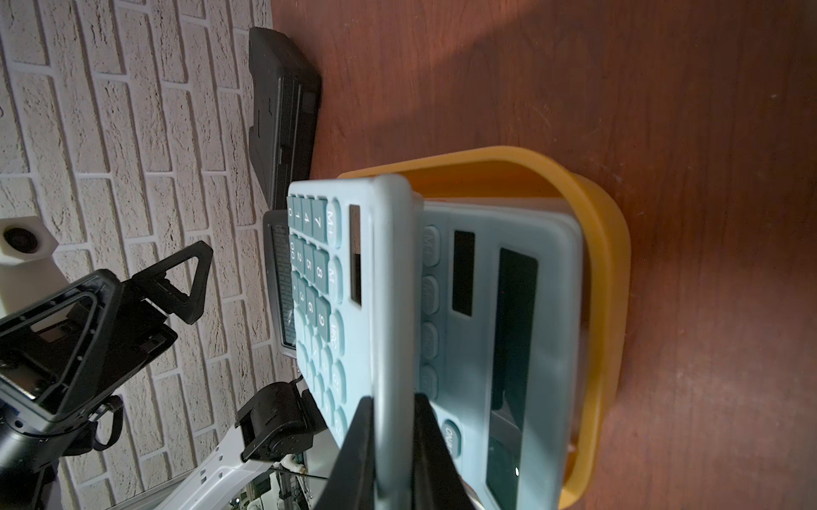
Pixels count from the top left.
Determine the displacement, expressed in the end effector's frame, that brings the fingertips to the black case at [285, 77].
Left 14.8 cm, up 11.0 cm, forward 37.2 cm.
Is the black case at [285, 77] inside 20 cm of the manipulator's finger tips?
Nope.
